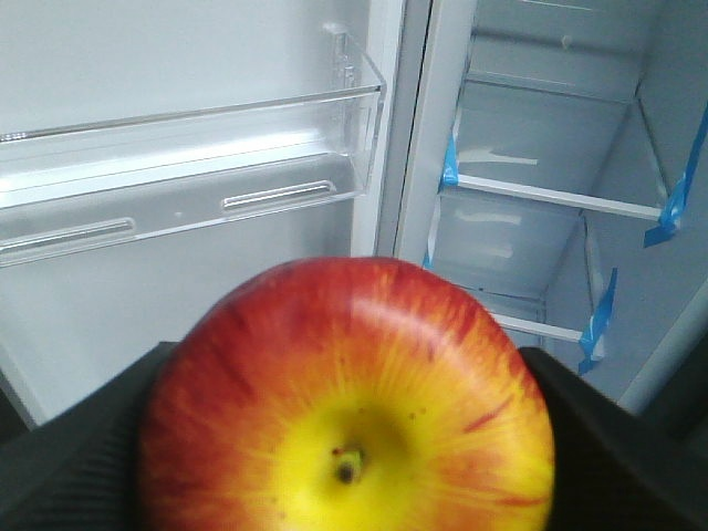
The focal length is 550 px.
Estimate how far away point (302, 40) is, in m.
0.37
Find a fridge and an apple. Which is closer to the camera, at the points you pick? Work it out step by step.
Fridge: pixel (124, 159), depth ≈ 36.0 cm
Apple: pixel (347, 393), depth ≈ 8.7 cm
Compare the depths: 8.7 < 36.0
Answer: apple
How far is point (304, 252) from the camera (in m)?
0.51
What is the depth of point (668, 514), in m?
0.06
